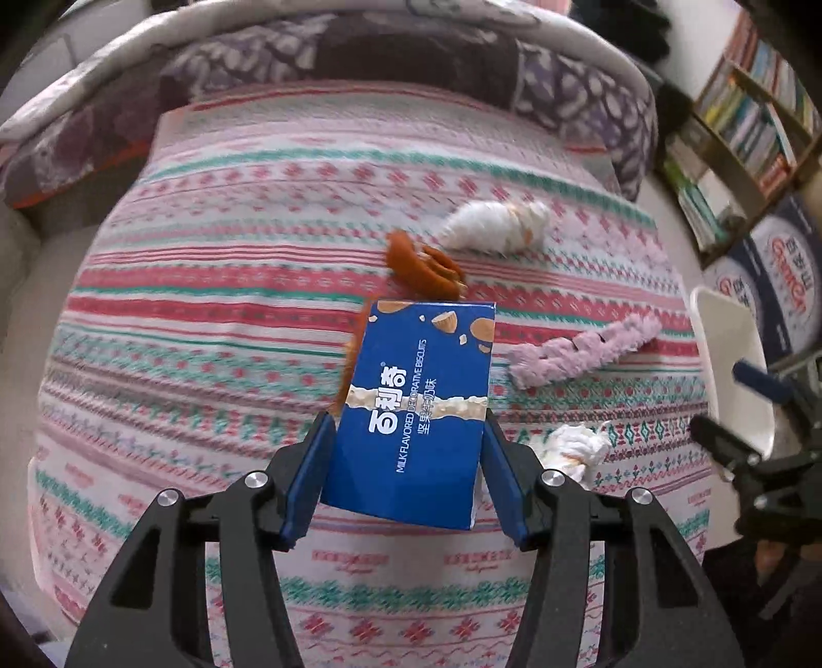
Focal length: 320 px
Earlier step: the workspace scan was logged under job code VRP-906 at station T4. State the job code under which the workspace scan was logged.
The workspace scan was logged under job code VRP-906.
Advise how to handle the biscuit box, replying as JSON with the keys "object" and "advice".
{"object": "biscuit box", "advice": "Hold it by its opposite sides with gentle, even pressure so the box and its contents are not crushed."}
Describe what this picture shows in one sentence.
A black gripper with blue pads holds a blue biscuit box above a red, green and white patterned cloth scattered with soft-looking white, pink and orange-brown items.
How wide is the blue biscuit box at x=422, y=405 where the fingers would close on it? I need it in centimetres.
Approximately 5.4 cm.
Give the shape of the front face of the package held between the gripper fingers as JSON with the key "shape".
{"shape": "rectangular"}
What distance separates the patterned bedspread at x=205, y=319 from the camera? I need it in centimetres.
Approximately 17.6 cm.
